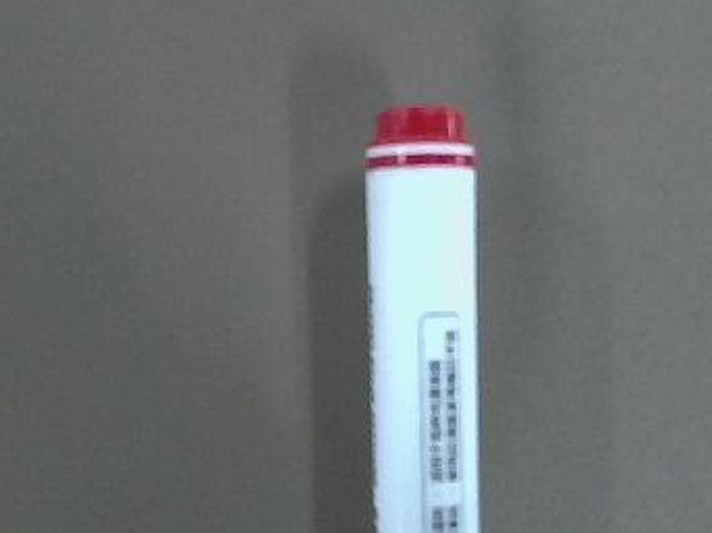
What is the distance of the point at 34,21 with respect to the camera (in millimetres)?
159

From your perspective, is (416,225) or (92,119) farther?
(92,119)

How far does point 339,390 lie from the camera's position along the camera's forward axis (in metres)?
0.161

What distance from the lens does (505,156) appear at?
0.162 meters

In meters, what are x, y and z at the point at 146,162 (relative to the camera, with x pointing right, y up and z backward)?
(-0.035, 0.017, -0.160)

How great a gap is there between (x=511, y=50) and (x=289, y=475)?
0.263 feet

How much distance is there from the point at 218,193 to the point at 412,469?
0.195 ft

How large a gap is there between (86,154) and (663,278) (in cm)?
9.9

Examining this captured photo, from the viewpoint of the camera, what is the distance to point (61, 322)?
0.522 ft

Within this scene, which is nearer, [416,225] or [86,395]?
[416,225]

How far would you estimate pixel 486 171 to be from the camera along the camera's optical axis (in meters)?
0.162

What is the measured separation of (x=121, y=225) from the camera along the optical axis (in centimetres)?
15.9

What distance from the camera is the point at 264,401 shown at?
160mm

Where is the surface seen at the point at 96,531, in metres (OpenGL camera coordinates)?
(-0.043, -0.044, -0.160)

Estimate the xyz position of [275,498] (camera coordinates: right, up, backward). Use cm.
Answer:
(-1.4, -3.9, -16.1)

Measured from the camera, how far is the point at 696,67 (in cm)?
16.3

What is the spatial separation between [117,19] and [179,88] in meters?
0.015

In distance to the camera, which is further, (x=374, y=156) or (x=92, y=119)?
(x=92, y=119)

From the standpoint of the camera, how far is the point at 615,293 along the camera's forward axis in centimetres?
16.3

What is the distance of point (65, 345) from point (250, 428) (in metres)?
0.033
